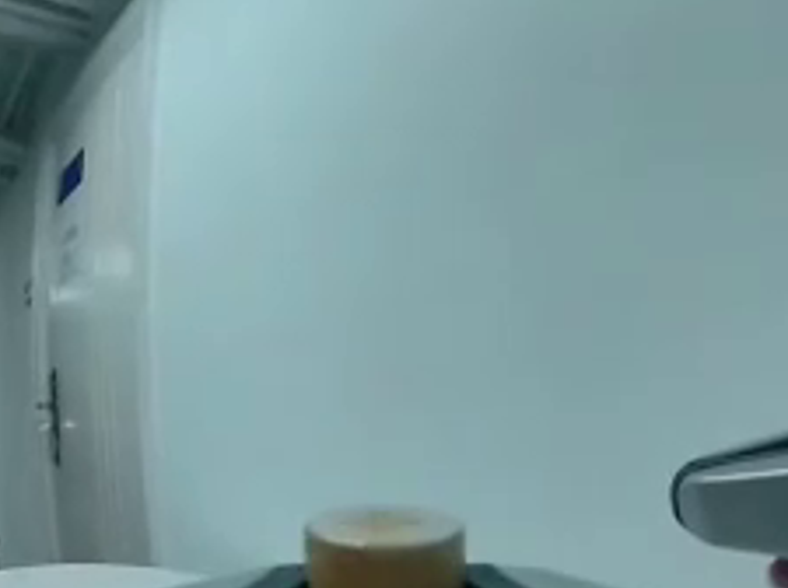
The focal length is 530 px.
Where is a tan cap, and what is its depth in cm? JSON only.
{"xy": [379, 565], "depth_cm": 8.9}
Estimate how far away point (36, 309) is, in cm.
165.0
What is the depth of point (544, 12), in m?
0.488
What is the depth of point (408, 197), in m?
0.599
